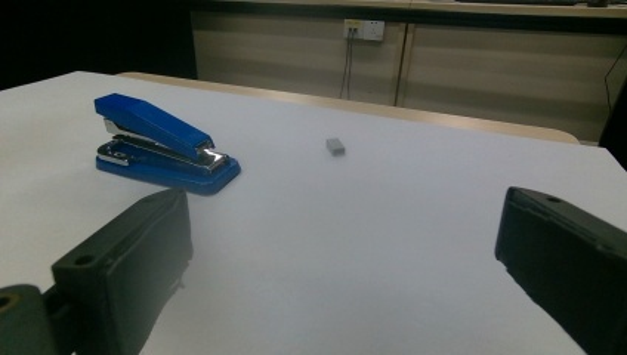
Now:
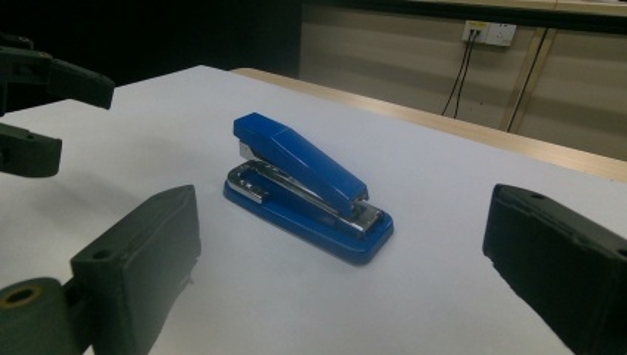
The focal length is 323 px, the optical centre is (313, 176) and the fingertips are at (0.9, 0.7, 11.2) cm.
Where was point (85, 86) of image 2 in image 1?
out of view
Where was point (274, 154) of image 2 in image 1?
[131, 122]
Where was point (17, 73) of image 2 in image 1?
out of view
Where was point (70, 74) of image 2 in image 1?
out of view
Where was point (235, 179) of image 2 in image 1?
[104, 151]
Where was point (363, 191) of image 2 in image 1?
[207, 140]
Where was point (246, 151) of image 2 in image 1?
[111, 126]
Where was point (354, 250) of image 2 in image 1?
[203, 184]
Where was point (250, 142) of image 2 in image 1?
[112, 117]
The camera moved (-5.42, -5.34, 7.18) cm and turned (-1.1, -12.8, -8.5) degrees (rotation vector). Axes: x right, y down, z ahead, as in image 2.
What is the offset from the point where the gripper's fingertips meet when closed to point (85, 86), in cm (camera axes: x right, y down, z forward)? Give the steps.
Match in image 1: out of view, so can't triangulate
Depth ≈ 23.1 cm
Right of the camera ≈ -16.5 cm
Down from the camera ≈ -6.6 cm
From the fingertips = (right, down, depth) − fingertips = (-16.5, -6.6, 23.1) − (0.9, 0.7, 11.2) = (-17.4, -7.3, 11.9) cm
Is that point where the fingertips would close? no
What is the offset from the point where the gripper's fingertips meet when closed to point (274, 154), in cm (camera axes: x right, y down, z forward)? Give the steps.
Match in image 1: (131, 122)
Lens distortion: small
With the camera's turn undone = (131, 122) rotated by (1.1, 12.8, 8.5) degrees = (225, 102)
Parallax in y = 102 − 154 = -52 px
Pixels from centre = 102 − 176 = -74 px
Depth = (focal length × move down − pixels from centre × move ahead) ÷ parallax = (323 × (-5.34) − (-74) × 7.18) ÷ (-52) = (-1724.82 − (-531.32)) ÷ (-52) = -1193.5 ÷ (-52) = 23.0 cm
Right of the camera = (x − centre x) × depth ÷ focal length = (274 − 313) × 23.0 ÷ 323 = -2.8 cm
Down from the camera = (y − centre y) × depth ÷ focal length = (154 − 176) × 23.0 ÷ 323 = -1.6 cm
From the fingertips = (right, down, depth) − fingertips = (-2.8, -1.6, 23.0) − (0.9, 0.7, 11.2) = (-3.7, -2.3, 11.8) cm
Is that point where the fingertips would close? no
